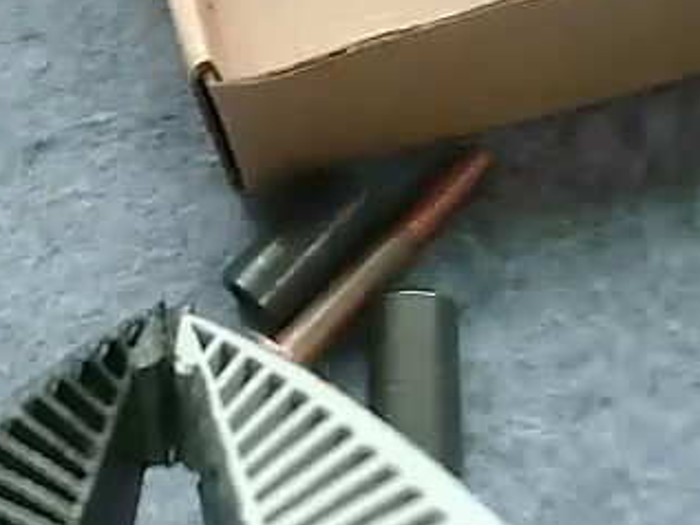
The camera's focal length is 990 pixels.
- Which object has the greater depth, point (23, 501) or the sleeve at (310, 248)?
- The sleeve at (310, 248) is the farther one.
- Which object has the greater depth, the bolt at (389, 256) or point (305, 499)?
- The bolt at (389, 256) is the farther one.
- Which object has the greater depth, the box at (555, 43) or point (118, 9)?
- Point (118, 9) is the farther one.
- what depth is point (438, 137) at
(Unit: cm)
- It's about 22.4cm away.
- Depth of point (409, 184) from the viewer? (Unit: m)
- Looks like 0.225m.
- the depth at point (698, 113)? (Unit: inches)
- 8.9in from the camera.
